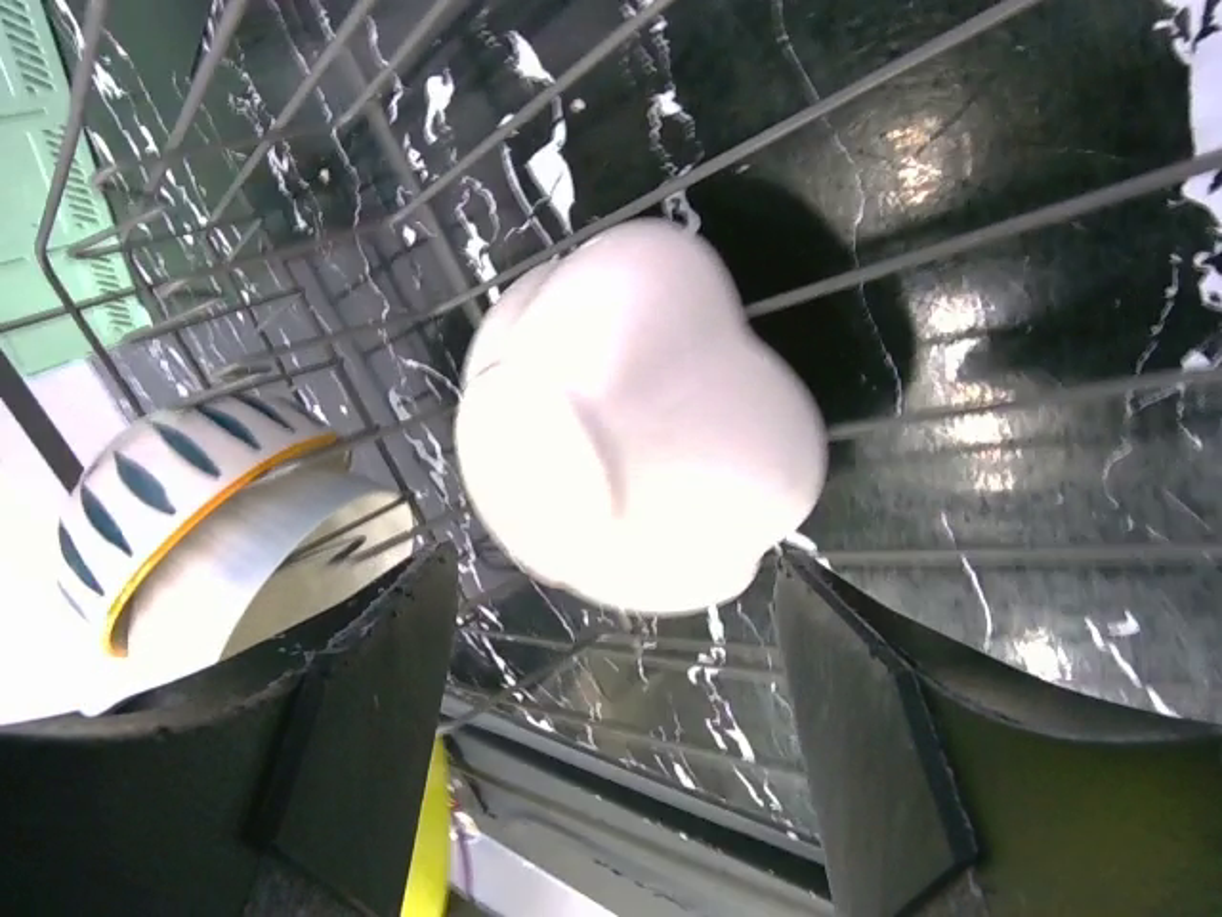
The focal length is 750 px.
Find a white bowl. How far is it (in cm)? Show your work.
Location: (172, 469)
Edges: (66, 598), (265, 400)
Apparent size = sqrt((265 - 66)^2 + (598 - 400)^2) = 281 px
Actual size ≈ 8.9 cm
Depth = focal length * actual size / apparent size = 750 * 8.9 / 281 = 23.8 cm
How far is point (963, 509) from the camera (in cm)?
17.5
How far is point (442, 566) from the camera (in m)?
0.136
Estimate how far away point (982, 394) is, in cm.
15.9
